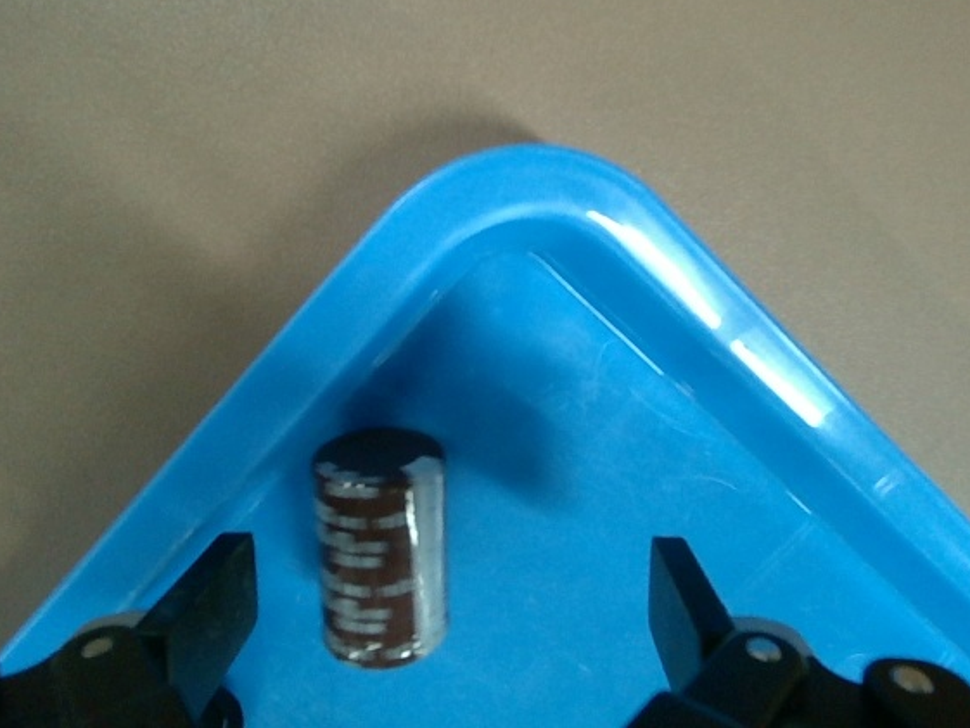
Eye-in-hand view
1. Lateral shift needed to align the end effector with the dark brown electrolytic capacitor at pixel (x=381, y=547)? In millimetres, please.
13 millimeters to the left
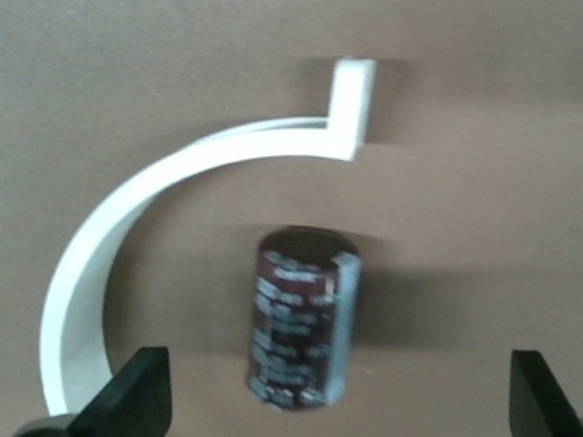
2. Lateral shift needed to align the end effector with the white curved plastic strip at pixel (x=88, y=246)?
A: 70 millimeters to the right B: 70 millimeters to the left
B
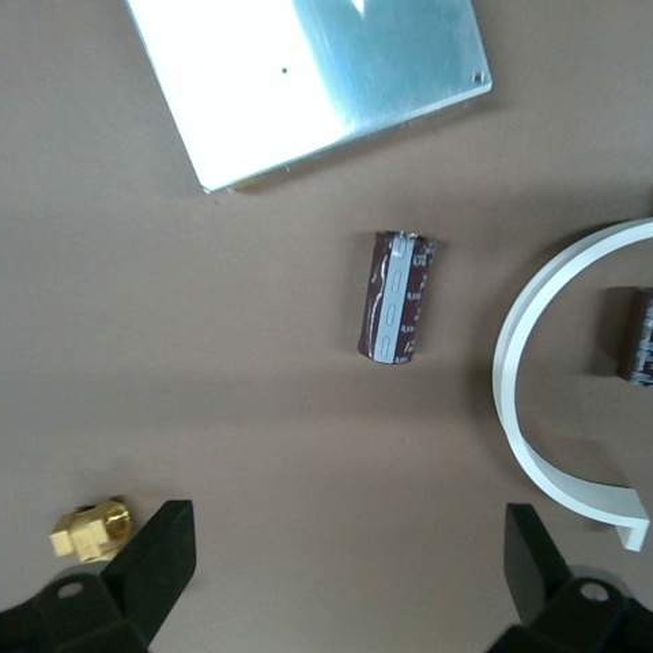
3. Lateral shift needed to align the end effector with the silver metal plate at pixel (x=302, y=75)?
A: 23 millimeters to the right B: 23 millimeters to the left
B
